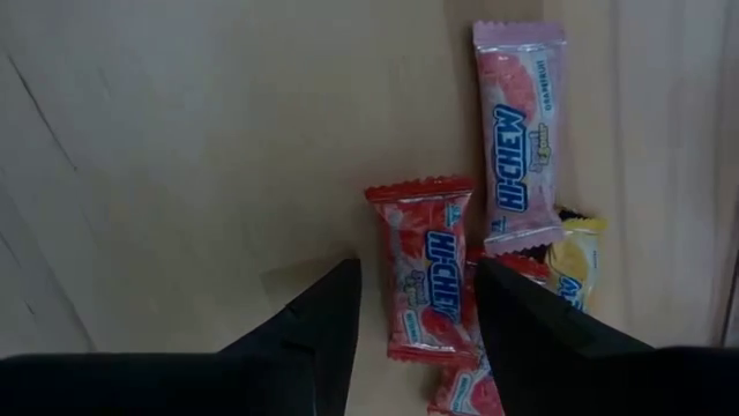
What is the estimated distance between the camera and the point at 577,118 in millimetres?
111

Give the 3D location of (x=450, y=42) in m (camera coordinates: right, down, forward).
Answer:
(0.021, -0.043, 0.097)

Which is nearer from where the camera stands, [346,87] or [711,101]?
[346,87]

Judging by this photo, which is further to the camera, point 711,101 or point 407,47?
point 711,101

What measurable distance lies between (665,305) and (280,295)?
142 mm

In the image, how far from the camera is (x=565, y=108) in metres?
0.109

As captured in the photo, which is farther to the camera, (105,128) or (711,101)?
(711,101)

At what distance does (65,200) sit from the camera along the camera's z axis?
0.089 metres

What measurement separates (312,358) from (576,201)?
99mm

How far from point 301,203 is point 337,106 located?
0.027 metres

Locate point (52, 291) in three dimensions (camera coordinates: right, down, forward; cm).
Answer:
(-8.0, 2.1, 9.4)

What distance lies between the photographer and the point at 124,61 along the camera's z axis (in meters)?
0.083

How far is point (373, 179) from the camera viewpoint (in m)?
0.103

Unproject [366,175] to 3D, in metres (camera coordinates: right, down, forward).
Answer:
(-0.001, -0.009, 0.102)

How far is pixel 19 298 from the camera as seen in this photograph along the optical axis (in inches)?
3.65

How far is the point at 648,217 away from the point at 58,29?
0.172 metres

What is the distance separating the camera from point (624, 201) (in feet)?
0.402

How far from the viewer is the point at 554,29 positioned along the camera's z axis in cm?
10.0

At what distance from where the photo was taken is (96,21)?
80 millimetres

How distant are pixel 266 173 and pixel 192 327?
0.048 m

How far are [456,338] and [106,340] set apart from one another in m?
0.097
